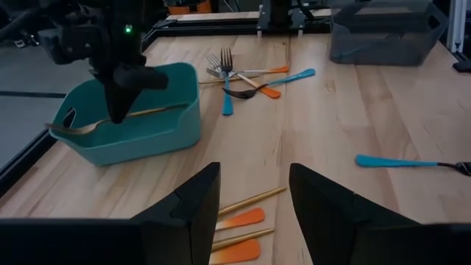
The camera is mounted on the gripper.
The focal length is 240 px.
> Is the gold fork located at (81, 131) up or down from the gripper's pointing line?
down
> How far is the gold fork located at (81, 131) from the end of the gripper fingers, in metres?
0.325
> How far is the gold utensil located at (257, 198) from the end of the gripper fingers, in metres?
0.195
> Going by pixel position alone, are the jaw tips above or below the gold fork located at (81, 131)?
below
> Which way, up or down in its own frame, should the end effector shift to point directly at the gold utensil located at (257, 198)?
down
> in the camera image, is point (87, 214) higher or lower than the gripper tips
lower
